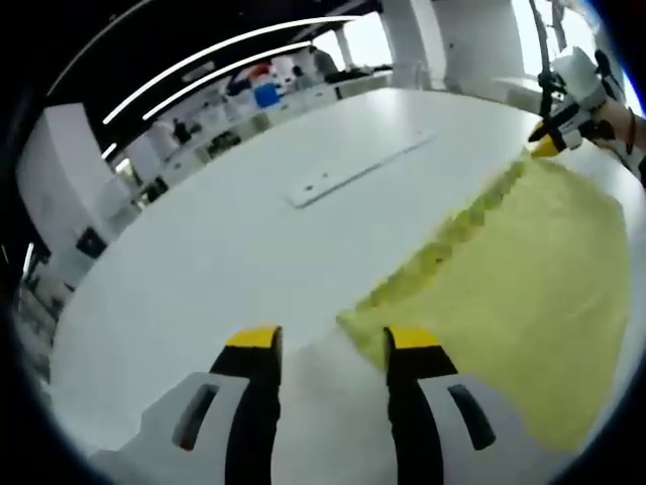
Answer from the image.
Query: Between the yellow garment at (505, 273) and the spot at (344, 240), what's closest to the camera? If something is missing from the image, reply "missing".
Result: The yellow garment at (505, 273)
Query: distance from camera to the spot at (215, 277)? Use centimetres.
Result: 21.7 cm
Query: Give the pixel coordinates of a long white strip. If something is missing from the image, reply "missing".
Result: (353, 172)
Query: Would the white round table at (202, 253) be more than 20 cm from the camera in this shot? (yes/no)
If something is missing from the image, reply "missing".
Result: Yes
